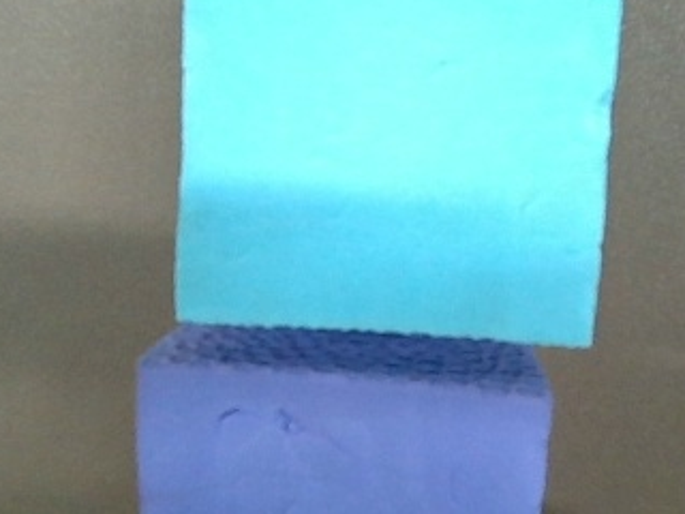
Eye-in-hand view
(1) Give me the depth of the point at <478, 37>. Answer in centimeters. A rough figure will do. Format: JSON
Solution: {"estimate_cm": 11}
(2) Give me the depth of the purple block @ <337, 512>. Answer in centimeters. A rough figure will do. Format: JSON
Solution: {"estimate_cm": 12}
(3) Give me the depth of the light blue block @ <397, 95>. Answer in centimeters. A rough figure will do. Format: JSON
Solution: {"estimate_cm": 11}
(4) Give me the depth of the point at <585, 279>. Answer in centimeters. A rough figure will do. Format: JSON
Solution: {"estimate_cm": 11}
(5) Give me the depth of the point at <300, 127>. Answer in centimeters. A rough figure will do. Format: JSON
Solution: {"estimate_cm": 11}
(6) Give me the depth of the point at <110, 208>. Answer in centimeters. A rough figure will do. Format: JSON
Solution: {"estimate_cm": 18}
